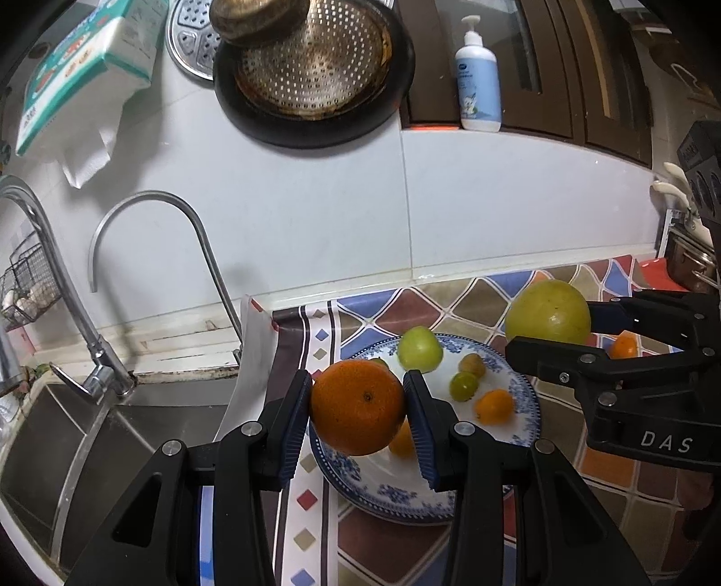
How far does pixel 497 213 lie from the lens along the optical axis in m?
0.342

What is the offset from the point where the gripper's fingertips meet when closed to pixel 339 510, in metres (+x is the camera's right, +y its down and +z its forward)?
(-0.013, 0.125, 0.044)

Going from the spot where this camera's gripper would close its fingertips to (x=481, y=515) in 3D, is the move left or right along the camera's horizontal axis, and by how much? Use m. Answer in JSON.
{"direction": "right", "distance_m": 0.027}

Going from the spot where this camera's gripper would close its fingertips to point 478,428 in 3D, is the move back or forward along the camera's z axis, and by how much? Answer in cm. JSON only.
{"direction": "back", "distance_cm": 5.5}

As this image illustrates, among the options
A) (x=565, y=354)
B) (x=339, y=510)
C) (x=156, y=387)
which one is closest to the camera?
(x=565, y=354)

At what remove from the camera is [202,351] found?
37.5 centimetres

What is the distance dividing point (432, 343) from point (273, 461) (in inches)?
8.90

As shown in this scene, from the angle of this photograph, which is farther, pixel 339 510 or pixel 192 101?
pixel 192 101

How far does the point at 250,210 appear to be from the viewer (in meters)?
0.312

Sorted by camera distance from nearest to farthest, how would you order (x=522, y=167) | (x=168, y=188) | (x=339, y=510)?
(x=339, y=510) → (x=168, y=188) → (x=522, y=167)

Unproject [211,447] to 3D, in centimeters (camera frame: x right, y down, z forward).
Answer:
(-4.6, 4.4, 7.0)

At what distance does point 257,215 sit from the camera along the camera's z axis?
31.6 centimetres

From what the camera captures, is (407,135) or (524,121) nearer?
(407,135)

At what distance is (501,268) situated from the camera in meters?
0.377

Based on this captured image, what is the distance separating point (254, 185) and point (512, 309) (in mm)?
303

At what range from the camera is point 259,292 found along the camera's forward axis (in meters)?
0.373

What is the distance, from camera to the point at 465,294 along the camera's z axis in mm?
364

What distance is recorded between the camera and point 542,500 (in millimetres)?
43

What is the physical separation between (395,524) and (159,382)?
1.269ft

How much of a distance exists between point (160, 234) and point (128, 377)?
242 mm

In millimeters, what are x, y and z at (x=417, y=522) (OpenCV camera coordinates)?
(42, 150, 147)

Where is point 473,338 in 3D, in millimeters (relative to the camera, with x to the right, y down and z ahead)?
(146, 40, 325)

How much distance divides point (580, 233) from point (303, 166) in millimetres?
470

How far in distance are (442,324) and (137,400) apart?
18.79 inches

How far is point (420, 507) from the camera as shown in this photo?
159 mm

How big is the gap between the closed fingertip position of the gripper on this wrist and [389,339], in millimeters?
202
